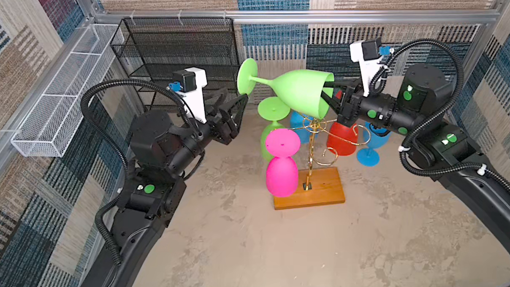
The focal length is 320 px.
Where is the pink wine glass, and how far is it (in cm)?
(283, 143), 68.5 cm
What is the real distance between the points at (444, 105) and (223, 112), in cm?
35.4
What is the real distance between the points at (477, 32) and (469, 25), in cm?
4.2
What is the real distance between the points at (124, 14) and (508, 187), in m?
1.022
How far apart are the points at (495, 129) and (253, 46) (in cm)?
81.9
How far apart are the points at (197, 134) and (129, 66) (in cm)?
70.8
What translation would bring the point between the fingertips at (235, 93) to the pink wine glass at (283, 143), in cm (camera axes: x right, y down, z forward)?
9.5, 10.1, 4.3
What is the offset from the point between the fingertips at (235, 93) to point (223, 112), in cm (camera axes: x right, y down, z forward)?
-0.9, 4.3, -8.0
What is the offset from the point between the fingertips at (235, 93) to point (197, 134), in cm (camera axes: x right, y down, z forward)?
-5.5, 8.3, -8.0
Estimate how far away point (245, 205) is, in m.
0.967
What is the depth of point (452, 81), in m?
1.189
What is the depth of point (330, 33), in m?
1.041
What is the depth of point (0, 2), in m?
0.648
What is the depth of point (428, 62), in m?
1.136
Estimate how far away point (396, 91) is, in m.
1.235
